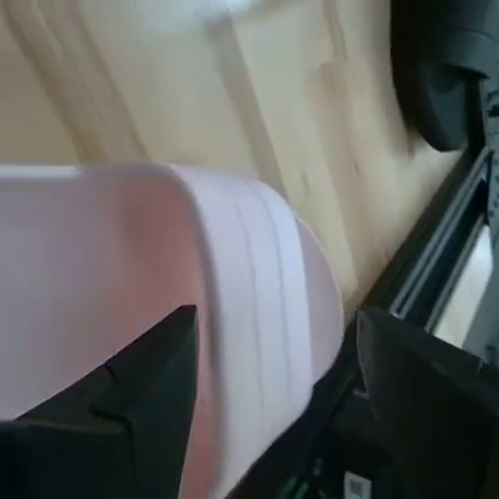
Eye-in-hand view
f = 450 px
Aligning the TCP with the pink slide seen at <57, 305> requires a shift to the left.
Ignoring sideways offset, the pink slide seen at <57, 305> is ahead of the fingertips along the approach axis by 1.0 inches.
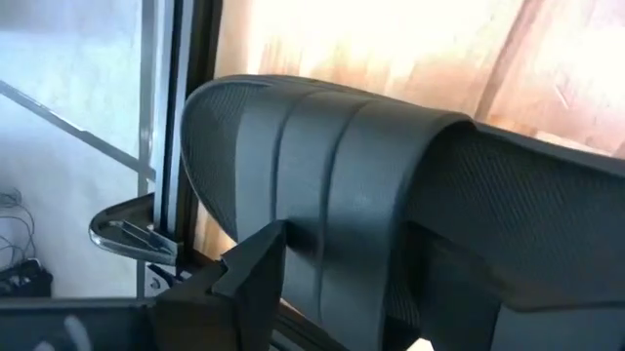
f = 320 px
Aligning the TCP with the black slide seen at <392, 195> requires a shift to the right.
